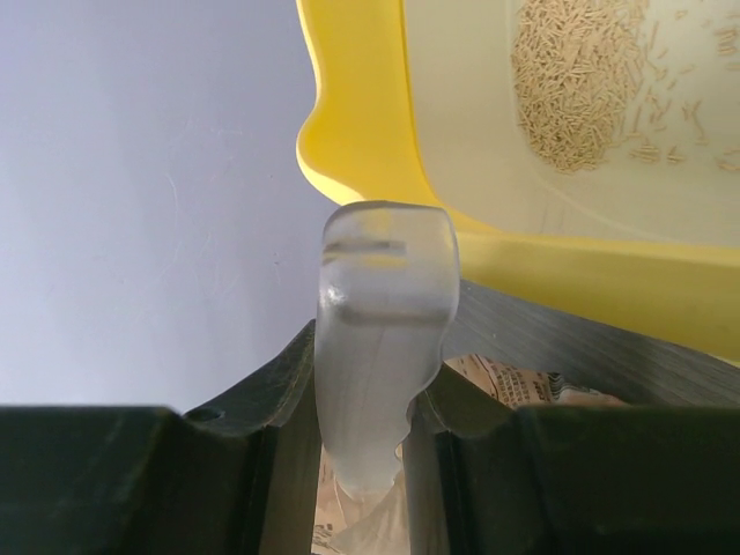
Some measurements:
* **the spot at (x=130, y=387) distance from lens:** 70 centimeters
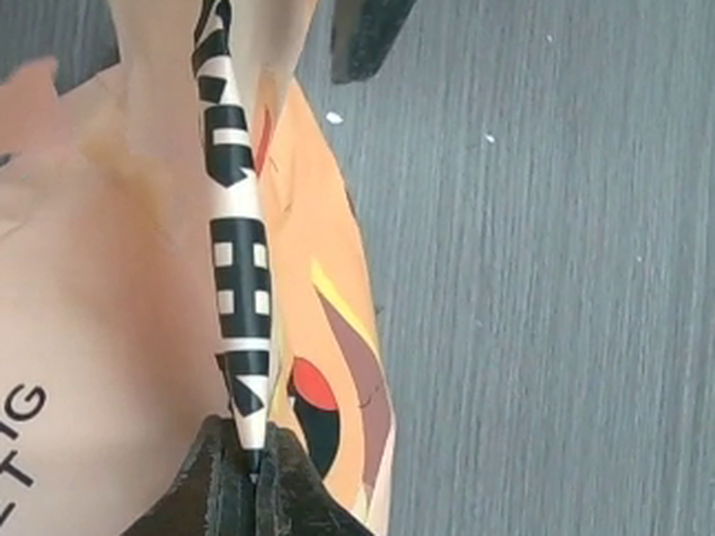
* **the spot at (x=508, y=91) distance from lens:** 34 centimeters
